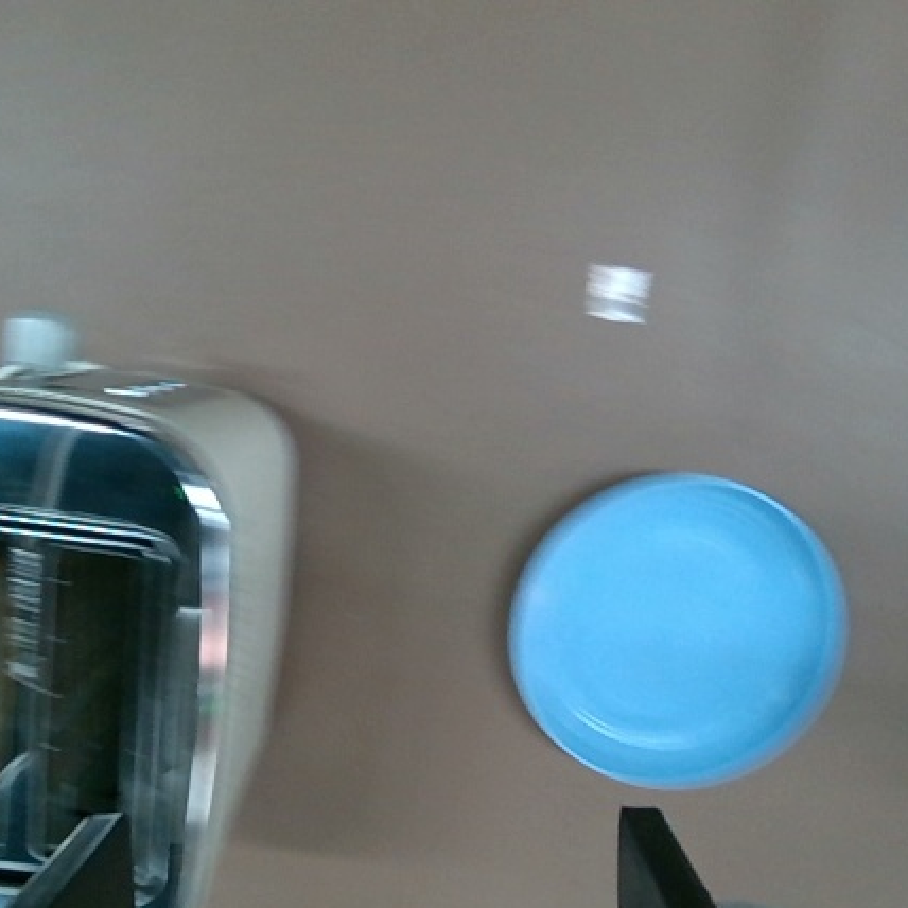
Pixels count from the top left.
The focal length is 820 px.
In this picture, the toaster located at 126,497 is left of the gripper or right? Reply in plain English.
To line up with the toaster located at 126,497, the gripper must shift left.
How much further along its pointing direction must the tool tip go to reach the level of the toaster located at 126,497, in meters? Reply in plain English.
The along-axis distance from the fingertips to the toaster located at 126,497 works out to 0.151 m.
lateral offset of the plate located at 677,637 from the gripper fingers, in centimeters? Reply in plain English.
The lateral move that lines the hand up with the plate located at 677,637 is 16.3 cm to the right.
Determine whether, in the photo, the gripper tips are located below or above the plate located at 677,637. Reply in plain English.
In the photo, the gripper tips are below the plate located at 677,637.
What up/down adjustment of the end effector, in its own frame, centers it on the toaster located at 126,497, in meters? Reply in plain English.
The gripper's vertical error to the toaster located at 126,497, expressed in its own frame, is 0.057 m up.
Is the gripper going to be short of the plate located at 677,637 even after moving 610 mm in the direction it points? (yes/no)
No
